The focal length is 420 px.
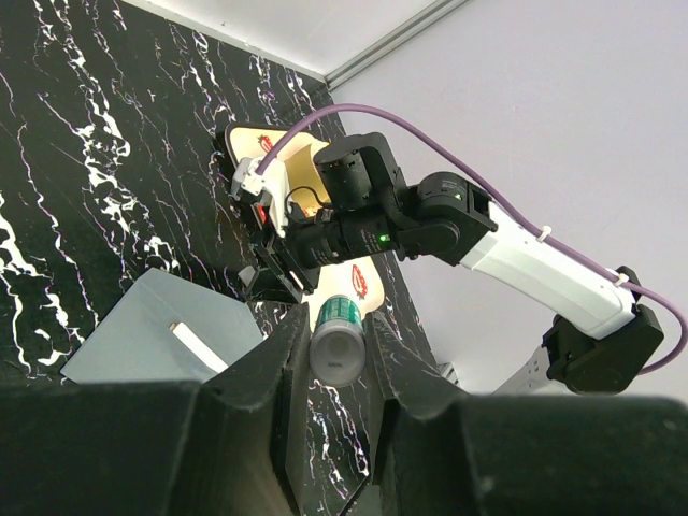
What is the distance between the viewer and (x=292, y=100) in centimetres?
79.2

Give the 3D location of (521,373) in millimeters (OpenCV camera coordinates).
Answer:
(231, 147, 547)

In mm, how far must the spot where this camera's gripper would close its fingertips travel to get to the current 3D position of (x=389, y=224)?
267

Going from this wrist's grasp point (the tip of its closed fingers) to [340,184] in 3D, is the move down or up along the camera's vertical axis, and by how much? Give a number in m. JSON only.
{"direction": "up", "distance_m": 0.091}

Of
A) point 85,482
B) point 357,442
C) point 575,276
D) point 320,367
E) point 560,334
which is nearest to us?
point 85,482

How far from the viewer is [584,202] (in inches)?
31.89

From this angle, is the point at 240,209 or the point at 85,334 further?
the point at 240,209

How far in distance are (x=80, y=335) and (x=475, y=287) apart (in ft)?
2.55

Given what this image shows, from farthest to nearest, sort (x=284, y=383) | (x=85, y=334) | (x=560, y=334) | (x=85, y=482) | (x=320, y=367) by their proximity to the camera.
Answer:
(x=560, y=334)
(x=85, y=334)
(x=320, y=367)
(x=284, y=383)
(x=85, y=482)

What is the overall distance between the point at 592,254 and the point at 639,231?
0.09m

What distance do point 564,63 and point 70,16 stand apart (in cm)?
79.6

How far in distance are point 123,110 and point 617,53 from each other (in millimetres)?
817

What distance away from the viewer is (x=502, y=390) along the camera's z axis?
22.89 inches

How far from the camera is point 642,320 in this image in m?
0.40

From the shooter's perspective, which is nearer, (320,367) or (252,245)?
(320,367)

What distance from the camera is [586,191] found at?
0.81 meters

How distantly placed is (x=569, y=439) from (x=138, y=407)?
34mm

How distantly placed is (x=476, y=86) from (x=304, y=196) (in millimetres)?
509

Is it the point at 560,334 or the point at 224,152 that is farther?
the point at 224,152

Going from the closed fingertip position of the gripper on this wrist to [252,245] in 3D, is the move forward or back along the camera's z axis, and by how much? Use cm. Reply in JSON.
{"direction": "forward", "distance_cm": 27.7}

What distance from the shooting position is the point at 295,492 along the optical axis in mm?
89

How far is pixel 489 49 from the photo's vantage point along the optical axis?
0.84 meters

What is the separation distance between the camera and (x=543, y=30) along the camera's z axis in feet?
2.60

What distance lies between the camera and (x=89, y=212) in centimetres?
39.3

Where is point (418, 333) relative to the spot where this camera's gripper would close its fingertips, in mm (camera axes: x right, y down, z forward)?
(160, 136, 757)

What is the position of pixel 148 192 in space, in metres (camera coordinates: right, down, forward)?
(-0.215, -0.075, 0.456)

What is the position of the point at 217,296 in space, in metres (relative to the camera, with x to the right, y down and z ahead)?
(-0.140, 0.038, 0.459)
